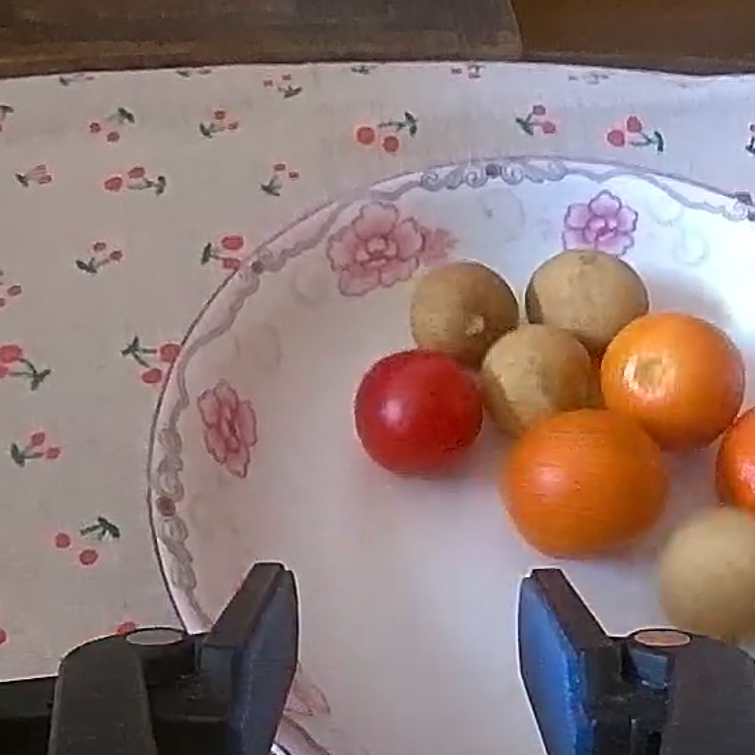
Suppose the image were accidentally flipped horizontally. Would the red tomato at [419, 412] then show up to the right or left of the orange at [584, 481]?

right

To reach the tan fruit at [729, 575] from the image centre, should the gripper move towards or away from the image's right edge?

towards

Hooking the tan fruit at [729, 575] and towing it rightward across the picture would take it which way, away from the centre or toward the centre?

away from the centre

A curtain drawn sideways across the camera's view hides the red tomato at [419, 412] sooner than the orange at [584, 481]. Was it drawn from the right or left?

left

